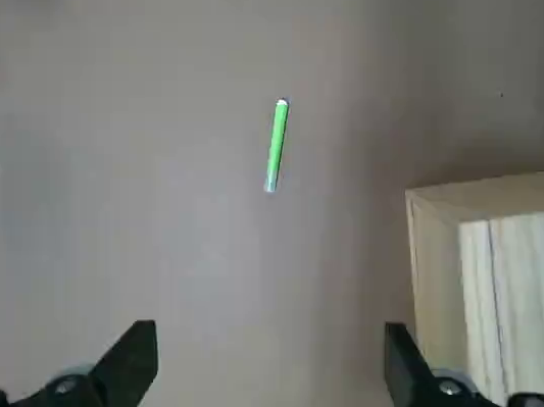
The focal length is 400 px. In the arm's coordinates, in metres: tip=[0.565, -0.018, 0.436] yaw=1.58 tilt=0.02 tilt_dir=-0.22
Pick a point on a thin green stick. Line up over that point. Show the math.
Thin green stick: at (276, 147)
Spot straight below the gripper: (294, 190)
Gap right in the picture ≈ -0.026 m
Gap up in the picture ≈ 0.063 m
Picture right, in the arm's axes = (cos(yaw), sin(yaw)) = (cos(1.58), sin(1.58)) = (-0.009, 1.000)
Picture up, in the arm's axes = (-sin(yaw), cos(yaw)) = (-1.000, -0.009)
Move = gap right × picture right + gap up × picture up = -0.026 × (-0.009, 1.000) + 0.063 × (-1.000, -0.009) = (-0.063, -0.027) m
Goal = tip + move = (0.565, -0.018) + (-0.063, -0.027) = (0.502, -0.045) m
Length of the move = √((-0.063)² + (-0.027)²) = 0.069 m
Lined up already (within 0.02 m)? 0.069 ≥ 0.02, so no
